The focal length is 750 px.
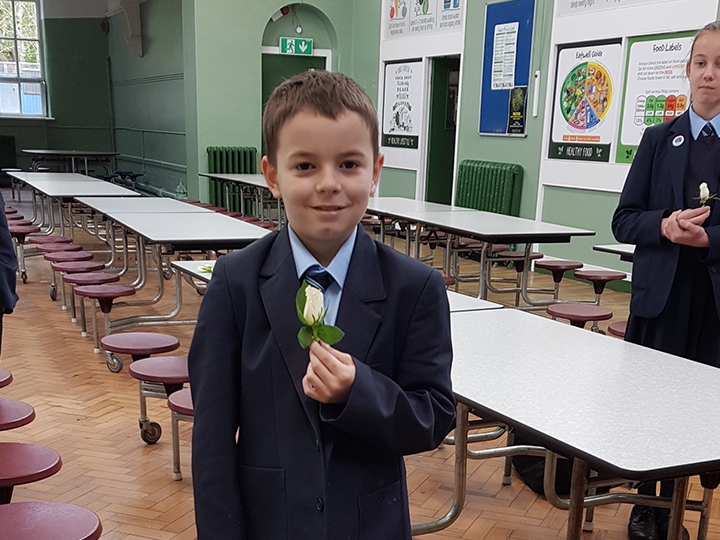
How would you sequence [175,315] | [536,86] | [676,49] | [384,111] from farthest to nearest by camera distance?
[384,111]
[536,86]
[676,49]
[175,315]

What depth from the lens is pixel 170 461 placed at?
3164 mm

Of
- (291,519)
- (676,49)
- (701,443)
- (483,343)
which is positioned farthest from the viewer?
(676,49)

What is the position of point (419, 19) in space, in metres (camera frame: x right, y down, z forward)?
(0.74, -3.14, 9.43)

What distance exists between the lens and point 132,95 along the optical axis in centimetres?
1431

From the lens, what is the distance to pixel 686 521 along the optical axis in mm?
2872

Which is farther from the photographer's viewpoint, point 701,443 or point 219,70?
point 219,70

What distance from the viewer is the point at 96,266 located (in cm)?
515

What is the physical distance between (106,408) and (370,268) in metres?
3.03

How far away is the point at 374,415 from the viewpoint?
1012mm

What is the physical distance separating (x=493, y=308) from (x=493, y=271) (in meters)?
5.63

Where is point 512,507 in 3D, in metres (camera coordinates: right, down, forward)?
(0.58, 0.91, 2.90)

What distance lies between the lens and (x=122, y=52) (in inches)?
575

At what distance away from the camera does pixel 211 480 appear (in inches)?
42.6

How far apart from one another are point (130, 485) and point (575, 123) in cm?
579

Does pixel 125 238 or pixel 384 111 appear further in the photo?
pixel 384 111

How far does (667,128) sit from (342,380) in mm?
1820

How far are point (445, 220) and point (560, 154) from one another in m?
2.71

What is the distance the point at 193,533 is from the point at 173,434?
1.69 ft

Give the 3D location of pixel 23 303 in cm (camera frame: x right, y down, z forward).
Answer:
(-273, 27, 592)

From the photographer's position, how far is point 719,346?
7.95 feet

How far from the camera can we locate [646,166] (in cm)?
245

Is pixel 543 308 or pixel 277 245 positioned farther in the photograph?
pixel 543 308
